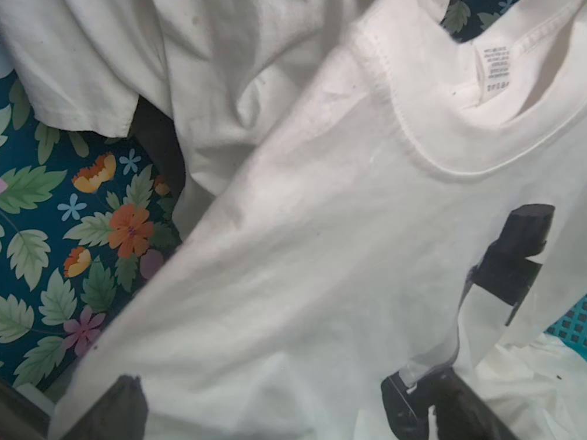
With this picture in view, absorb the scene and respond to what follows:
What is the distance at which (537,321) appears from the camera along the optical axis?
0.362 meters

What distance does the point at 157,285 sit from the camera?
0.411 ft

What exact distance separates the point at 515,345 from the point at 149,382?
0.382 m

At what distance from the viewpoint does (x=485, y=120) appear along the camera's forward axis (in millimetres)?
173

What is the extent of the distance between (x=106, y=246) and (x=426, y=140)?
1.646ft

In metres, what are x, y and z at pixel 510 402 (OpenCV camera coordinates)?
(0.194, 0.150, 0.367)

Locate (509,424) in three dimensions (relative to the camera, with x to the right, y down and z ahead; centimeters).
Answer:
(17.8, 15.5, 34.0)

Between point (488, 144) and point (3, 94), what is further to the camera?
point (3, 94)

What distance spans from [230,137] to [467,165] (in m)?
0.213

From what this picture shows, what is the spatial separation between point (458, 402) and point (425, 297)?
0.133 metres

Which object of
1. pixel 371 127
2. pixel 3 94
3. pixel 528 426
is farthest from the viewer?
pixel 3 94

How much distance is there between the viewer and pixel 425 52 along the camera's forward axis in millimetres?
138

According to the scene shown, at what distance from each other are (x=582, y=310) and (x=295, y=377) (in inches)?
14.25

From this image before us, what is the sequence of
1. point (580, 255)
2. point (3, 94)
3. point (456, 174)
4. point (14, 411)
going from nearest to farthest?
1. point (456, 174)
2. point (14, 411)
3. point (580, 255)
4. point (3, 94)

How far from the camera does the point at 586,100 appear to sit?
0.649 feet

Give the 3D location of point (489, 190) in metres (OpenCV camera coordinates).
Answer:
(0.099, -0.015, 0.196)

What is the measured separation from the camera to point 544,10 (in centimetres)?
19.4

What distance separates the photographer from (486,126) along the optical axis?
173 millimetres

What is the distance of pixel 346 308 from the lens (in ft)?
0.592

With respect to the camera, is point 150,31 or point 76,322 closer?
point 150,31

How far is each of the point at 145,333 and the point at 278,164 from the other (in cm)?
6.6

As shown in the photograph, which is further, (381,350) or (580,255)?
(580,255)

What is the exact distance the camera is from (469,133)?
0.167 meters
